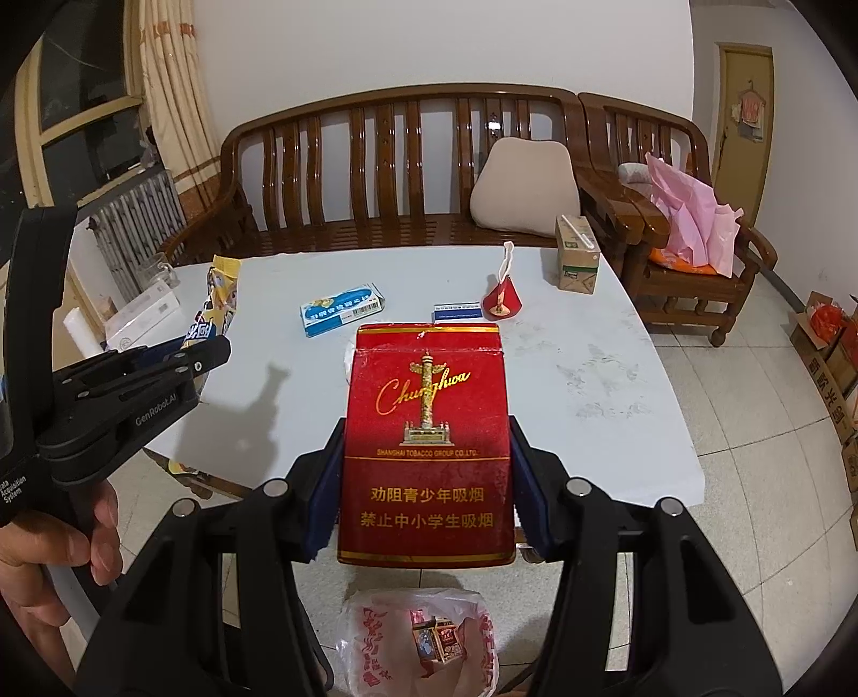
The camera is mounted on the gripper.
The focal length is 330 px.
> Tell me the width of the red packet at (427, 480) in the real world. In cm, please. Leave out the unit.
5.2
